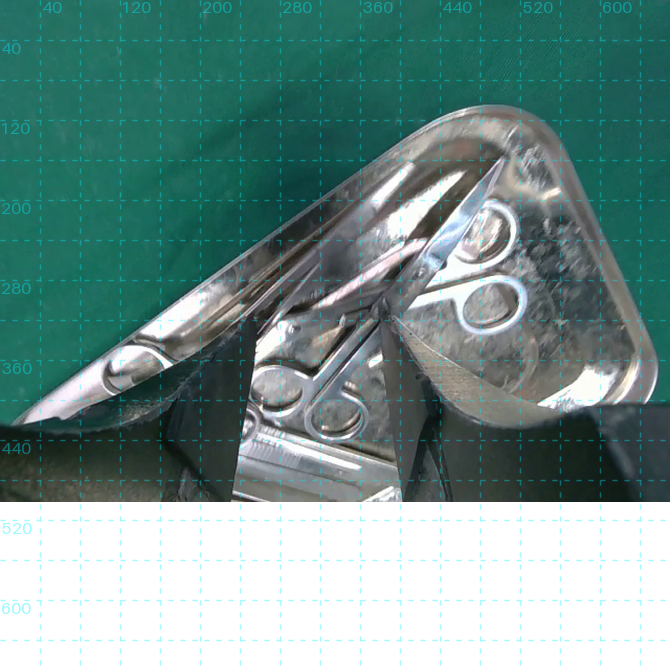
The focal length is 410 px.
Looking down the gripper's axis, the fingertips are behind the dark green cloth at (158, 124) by thirty-two millimetres.
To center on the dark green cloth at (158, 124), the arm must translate left.
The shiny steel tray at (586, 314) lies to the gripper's right.
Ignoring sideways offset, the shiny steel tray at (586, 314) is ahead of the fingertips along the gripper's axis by twelve millimetres.
